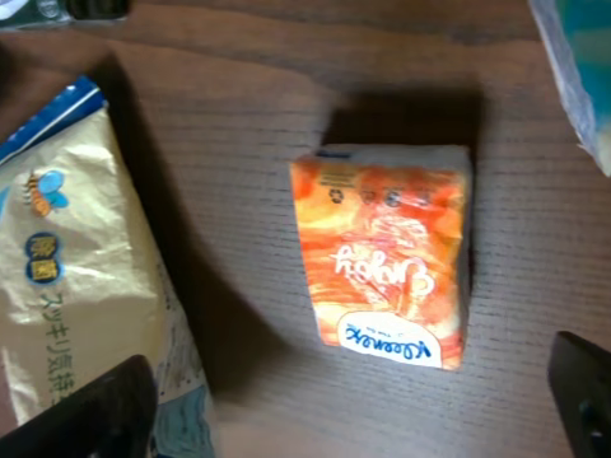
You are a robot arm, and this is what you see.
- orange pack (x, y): (382, 253)
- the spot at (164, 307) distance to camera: 18 cm
